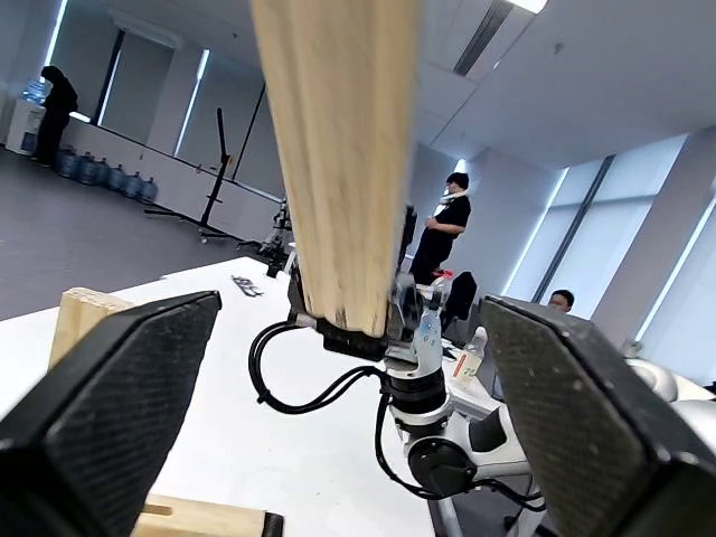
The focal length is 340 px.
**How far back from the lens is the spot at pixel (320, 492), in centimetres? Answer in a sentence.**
Looking through the camera, the spot at pixel (320, 492) is about 45.4 cm away.

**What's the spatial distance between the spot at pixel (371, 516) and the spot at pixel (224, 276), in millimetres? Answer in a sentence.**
Going straight from the spot at pixel (371, 516) to the spot at pixel (224, 276) covers 927 mm.

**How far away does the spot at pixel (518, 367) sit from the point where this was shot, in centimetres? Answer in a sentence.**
The camera sees the spot at pixel (518, 367) at a depth of 7.6 cm.

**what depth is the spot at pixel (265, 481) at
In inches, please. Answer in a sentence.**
Looking through the camera, the spot at pixel (265, 481) is about 17.1 in away.

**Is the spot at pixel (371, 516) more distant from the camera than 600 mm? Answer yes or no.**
no

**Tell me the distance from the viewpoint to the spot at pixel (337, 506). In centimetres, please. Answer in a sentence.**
The spot at pixel (337, 506) appears at a camera distance of 44.3 cm.

